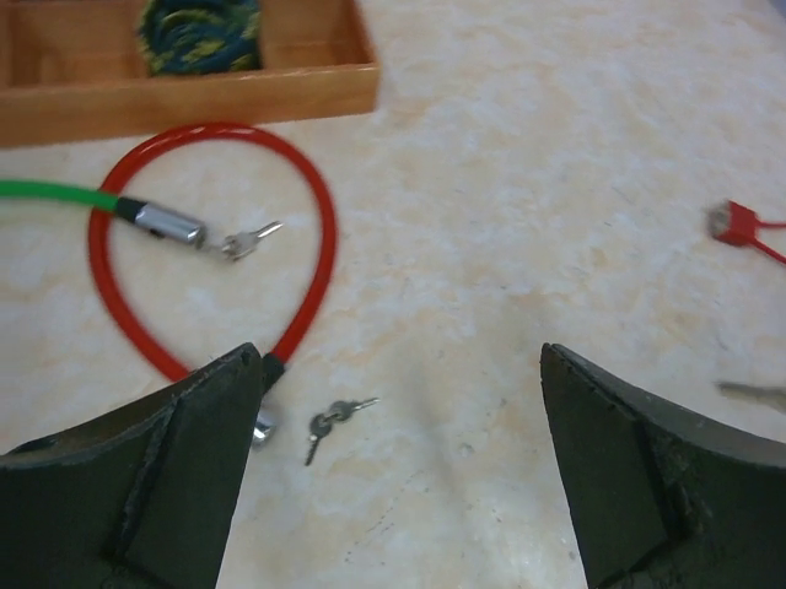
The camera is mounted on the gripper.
Operator: How much more must the gripper move forward for its fingers to be level with the small key at <321, 426>? No need to be exact. Reply in plain English.
Robot: Looks like 2 in.
Operator: Compared with the jaws, is the small key at <321, 426> on the left or the right? Reply in plain English.
Robot: For the small key at <321, 426>, it's left.
